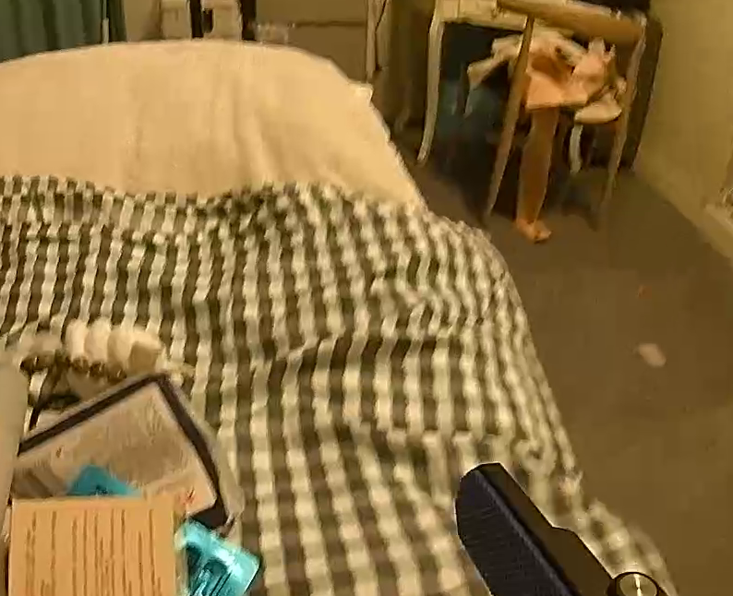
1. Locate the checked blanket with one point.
363,418
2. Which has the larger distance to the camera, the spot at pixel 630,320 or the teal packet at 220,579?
spot at pixel 630,320
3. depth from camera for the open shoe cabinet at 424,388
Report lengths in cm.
Not in this picture
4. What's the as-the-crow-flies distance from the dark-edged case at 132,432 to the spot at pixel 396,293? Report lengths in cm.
21
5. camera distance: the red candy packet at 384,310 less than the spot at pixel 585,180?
No red candy packet in view
